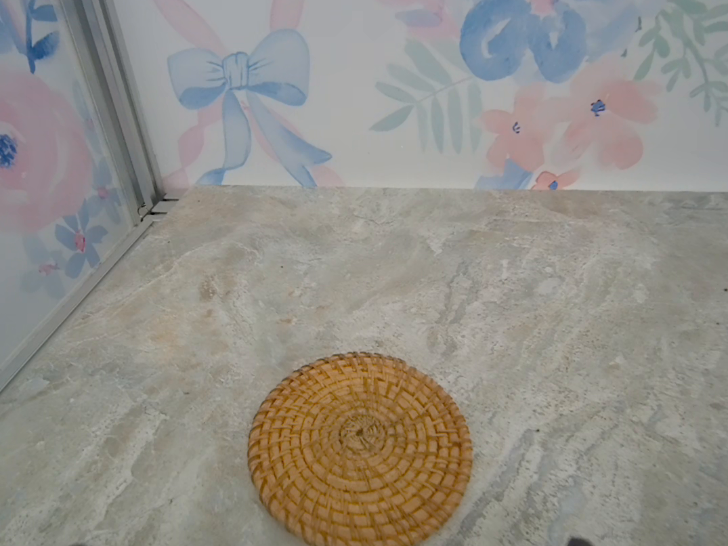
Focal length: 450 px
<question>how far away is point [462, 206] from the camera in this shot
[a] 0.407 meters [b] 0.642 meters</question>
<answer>[a] 0.407 meters</answer>
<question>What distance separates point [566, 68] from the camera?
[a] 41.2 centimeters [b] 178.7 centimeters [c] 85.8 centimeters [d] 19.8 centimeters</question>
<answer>[a] 41.2 centimeters</answer>
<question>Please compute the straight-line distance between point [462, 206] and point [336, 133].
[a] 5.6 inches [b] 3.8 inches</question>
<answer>[a] 5.6 inches</answer>
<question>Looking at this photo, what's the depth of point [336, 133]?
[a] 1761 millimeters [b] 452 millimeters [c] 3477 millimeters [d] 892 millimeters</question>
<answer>[b] 452 millimeters</answer>
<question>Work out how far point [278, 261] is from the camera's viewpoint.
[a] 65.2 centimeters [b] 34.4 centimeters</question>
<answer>[b] 34.4 centimeters</answer>
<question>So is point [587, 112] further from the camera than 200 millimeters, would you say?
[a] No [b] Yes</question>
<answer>[b] Yes</answer>
